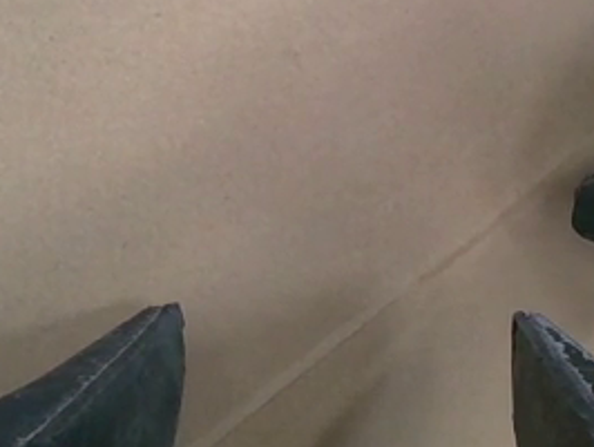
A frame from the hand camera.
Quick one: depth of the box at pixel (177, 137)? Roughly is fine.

about 0.16 meters

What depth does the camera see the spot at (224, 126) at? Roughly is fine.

about 0.17 meters

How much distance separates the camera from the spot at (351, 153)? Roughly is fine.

about 0.18 meters

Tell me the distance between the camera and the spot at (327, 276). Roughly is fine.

about 0.17 meters

